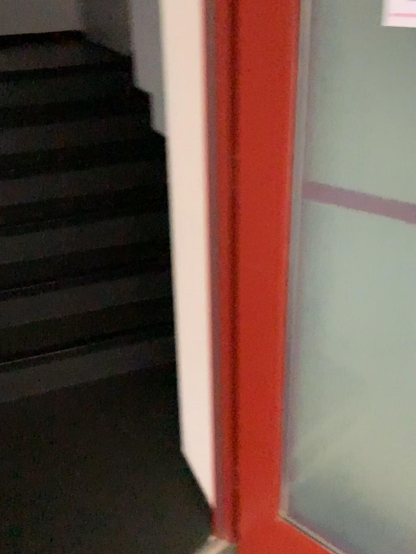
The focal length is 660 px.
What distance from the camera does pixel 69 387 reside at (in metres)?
2.58

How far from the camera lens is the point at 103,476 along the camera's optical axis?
215 cm

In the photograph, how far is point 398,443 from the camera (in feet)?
4.59

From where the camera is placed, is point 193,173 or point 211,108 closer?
point 211,108

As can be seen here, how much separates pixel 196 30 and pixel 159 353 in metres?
1.50

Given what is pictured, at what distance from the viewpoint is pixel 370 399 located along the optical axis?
4.64 ft

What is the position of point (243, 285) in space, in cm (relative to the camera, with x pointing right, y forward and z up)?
(8, 154, -2)

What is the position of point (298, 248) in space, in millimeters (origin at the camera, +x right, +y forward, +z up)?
(197, 1455, 63)

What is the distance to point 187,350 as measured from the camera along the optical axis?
6.63 feet

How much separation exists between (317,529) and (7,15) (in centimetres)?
388

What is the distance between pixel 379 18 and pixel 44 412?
1794 mm

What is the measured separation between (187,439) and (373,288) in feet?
3.39

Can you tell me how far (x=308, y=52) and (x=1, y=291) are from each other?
1.87 meters

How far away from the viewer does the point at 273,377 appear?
5.06 feet

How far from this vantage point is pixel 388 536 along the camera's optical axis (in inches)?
59.3

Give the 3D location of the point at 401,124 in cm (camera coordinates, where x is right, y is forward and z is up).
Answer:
(39, 138, 31)

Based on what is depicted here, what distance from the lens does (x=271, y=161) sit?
4.34 feet

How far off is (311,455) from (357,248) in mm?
538

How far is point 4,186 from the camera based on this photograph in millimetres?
3012
